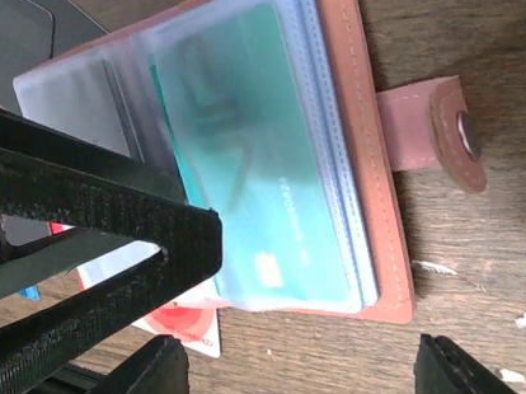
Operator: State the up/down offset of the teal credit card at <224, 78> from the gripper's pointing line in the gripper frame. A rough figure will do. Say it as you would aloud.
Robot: Thirty-nine millimetres up.
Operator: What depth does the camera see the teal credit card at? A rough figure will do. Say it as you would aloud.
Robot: One hundred forty-three millimetres.
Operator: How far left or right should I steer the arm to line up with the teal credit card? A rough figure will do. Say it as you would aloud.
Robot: Twenty-two millimetres to the left.
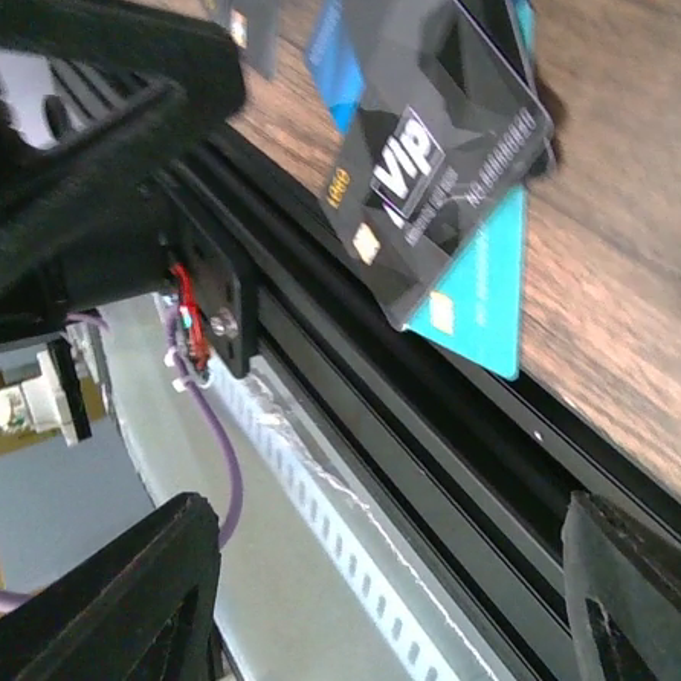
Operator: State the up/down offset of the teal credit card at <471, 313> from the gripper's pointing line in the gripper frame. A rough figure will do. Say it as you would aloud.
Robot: Six millimetres up.
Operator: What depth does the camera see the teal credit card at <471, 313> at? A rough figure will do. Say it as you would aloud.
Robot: One hundred fifty-six millimetres.
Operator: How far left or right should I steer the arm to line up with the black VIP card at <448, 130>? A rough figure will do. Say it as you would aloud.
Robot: Thirteen millimetres to the right.
